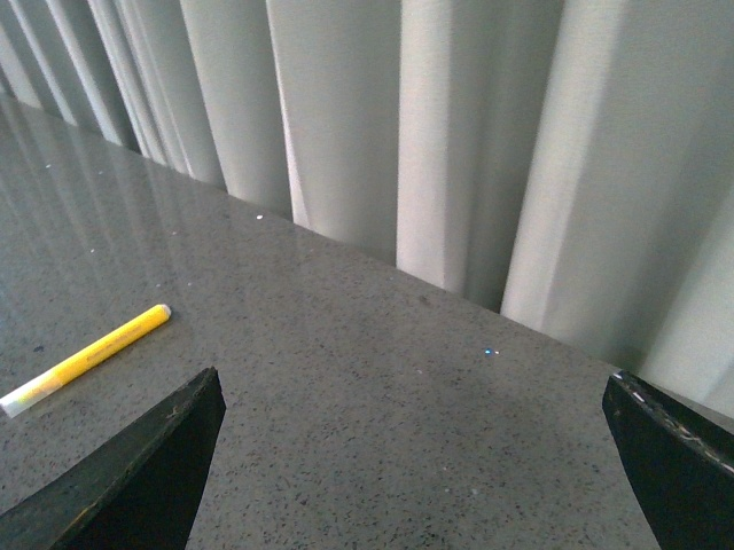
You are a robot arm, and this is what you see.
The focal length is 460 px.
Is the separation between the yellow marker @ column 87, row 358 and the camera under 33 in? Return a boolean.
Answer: true
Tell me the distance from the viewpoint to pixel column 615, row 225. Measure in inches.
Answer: 12.8
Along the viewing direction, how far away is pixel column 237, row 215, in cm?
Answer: 56.6
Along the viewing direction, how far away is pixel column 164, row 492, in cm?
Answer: 7.7
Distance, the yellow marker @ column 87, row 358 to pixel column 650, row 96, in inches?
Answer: 17.1
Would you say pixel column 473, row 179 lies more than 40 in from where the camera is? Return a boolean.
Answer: false
